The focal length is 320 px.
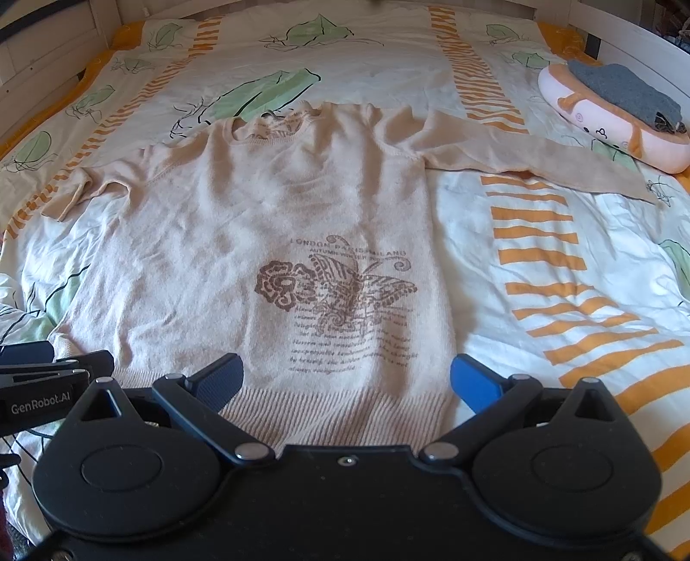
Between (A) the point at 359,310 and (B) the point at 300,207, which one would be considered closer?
(A) the point at 359,310

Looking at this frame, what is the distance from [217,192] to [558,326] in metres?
0.363

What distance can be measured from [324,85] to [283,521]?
634 mm

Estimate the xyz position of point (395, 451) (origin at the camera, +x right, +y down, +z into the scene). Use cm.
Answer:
(1.0, 3.4, 5.8)

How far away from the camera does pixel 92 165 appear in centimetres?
47.5

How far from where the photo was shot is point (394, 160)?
345mm

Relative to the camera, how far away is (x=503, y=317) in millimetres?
222

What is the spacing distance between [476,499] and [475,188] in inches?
13.17

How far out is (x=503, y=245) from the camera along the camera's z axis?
0.887ft

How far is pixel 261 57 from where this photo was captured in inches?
28.59

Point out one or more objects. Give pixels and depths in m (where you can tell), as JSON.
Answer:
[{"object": "grey folded cloth", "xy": [625, 95]}, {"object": "pink plush pillow", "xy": [617, 125]}, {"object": "leaf-print duvet", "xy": [539, 242], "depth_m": 0.270}]

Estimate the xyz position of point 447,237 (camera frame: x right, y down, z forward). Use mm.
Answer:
(89, -40, 278)

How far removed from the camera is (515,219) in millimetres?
287

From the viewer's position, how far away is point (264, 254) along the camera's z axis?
0.272 m

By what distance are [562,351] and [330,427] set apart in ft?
0.493

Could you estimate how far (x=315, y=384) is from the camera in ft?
0.646

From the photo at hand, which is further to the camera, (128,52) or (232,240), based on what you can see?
(128,52)

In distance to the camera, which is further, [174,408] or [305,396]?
[305,396]
